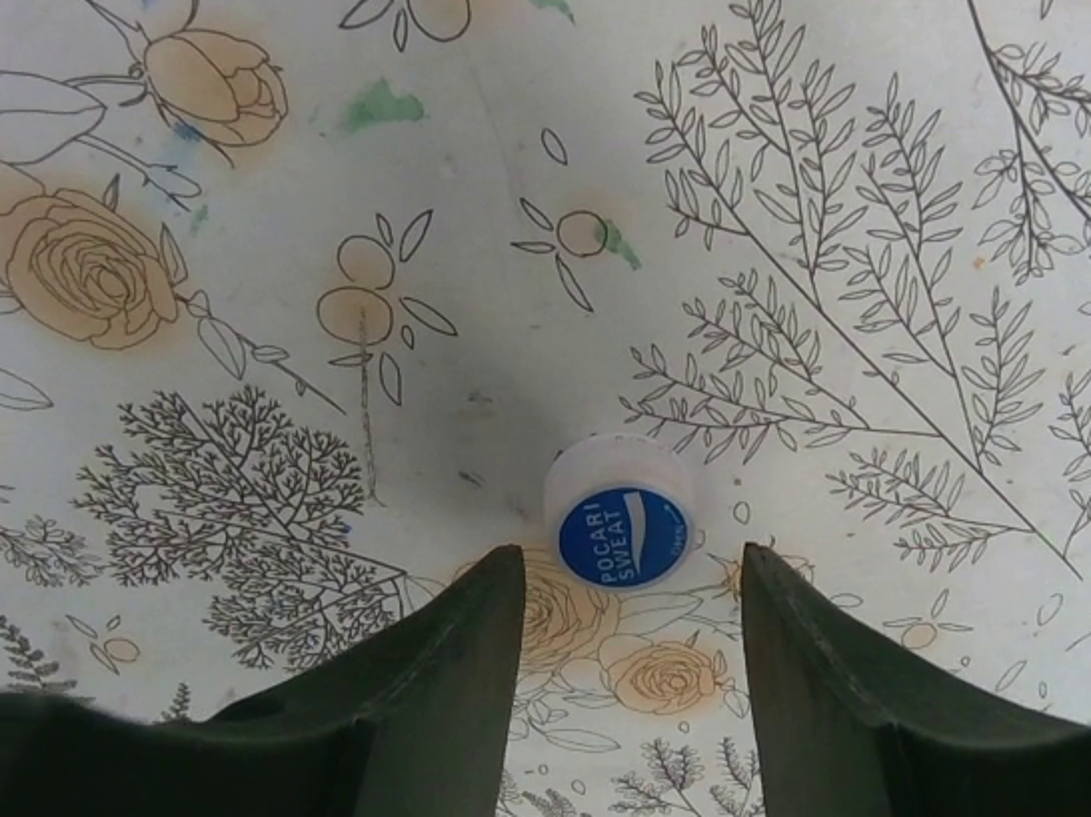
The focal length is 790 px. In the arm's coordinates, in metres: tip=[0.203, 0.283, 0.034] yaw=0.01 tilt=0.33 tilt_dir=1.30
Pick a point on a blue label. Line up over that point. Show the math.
Blue label: pixel (624, 534)
Where the gripper would land: (631, 552)
Error right in the picture: about -0.001 m
Error up in the picture: about 0.004 m
Picture right, in the arm's axes = (cos(yaw), sin(yaw)) = (cos(0.01), sin(0.01)) = (1.000, 0.010)
Picture up, in the arm's axes = (-sin(yaw), cos(yaw)) = (-0.010, 1.000)
Move = error right * picture right + error up * picture up = -0.001 * (1.000, 0.010) + 0.004 * (-0.010, 1.000) = (-0.001, 0.004) m
New position = tip + move = (0.203, 0.283) + (-0.001, 0.004) = (0.202, 0.287) m
Length of the move = sqrt((-0.001)^2 + 0.004^2) = 0.004 m
Lined up before the move (within 0.02 m)? 0.004 < 0.02, so yes
